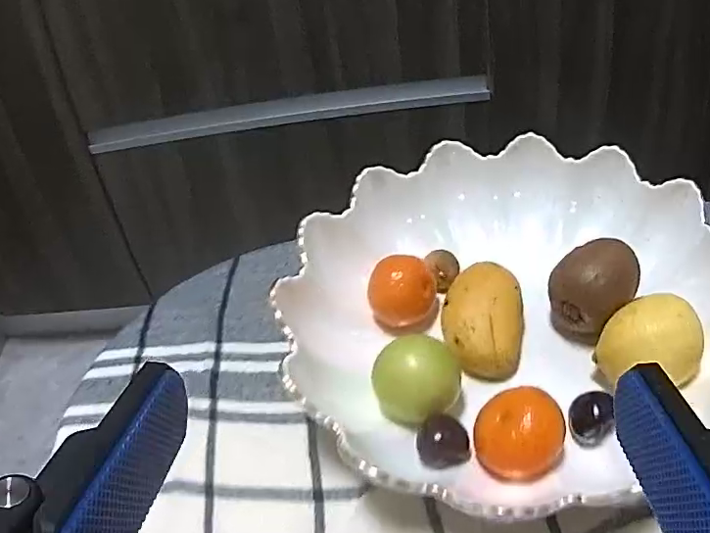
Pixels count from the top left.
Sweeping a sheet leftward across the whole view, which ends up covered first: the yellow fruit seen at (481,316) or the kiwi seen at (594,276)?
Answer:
the kiwi
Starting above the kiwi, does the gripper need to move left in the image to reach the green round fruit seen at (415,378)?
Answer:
yes
